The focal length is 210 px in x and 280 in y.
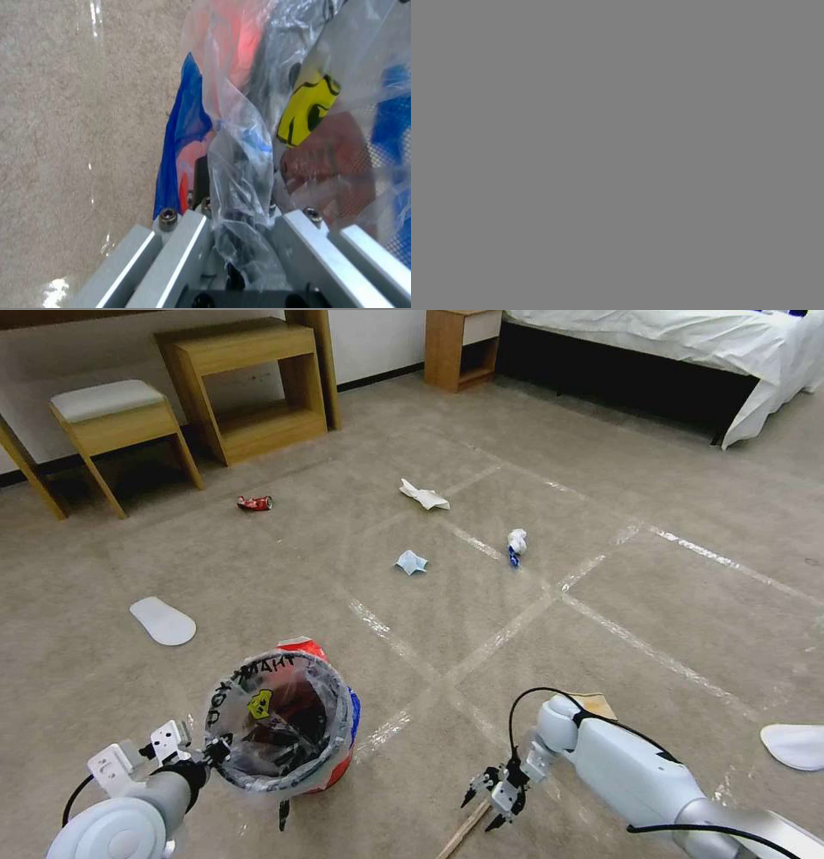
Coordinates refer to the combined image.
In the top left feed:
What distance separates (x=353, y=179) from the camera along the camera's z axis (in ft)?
0.655

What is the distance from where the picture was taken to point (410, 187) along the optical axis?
174 mm

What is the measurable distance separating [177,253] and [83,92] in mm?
353

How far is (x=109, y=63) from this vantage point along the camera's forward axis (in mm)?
375

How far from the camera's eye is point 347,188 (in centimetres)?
20.2

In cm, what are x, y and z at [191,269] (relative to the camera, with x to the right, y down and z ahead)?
(-0.5, 3.2, 7.8)

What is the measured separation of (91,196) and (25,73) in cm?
17.7

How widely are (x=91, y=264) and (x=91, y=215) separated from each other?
0.176 feet

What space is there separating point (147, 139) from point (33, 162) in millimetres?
169

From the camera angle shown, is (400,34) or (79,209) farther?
(79,209)

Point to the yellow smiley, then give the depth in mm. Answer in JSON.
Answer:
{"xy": [307, 109], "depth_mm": 143}

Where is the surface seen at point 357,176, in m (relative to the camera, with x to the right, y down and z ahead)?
(0.145, 0.016, 0.197)

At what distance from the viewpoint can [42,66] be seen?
0.333m

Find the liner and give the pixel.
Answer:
(239,171)

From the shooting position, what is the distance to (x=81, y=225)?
12.40 inches

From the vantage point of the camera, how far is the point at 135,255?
2.92 inches

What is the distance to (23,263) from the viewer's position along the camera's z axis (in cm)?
28.1

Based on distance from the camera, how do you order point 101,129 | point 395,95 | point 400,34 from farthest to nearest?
point 101,129 > point 395,95 > point 400,34

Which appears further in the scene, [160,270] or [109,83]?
[109,83]
